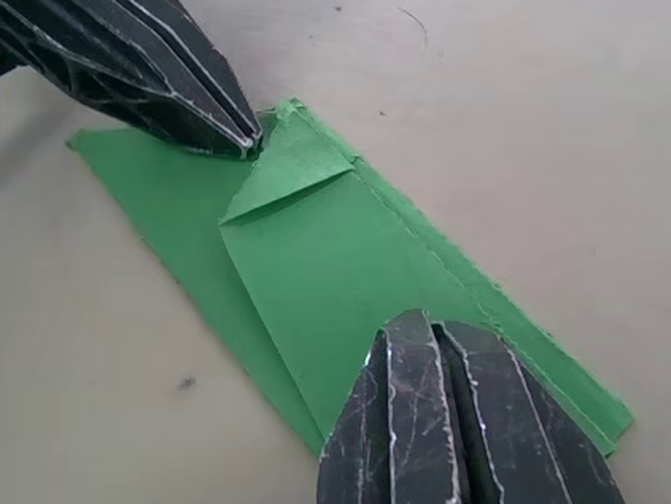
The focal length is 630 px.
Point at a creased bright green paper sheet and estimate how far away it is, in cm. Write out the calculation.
Location: (294, 248)
Edges: (257, 384), (419, 213)
Apparent span = √((419 - 257)² + (384 - 213)²) = 236 px
Actual span ≈ 4.5 cm
Depth = focal length · actual span / apparent span = 630 · 4.5 / 236 = 12.0 cm
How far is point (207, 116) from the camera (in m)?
0.131
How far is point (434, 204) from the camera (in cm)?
12.4
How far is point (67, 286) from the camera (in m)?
0.132
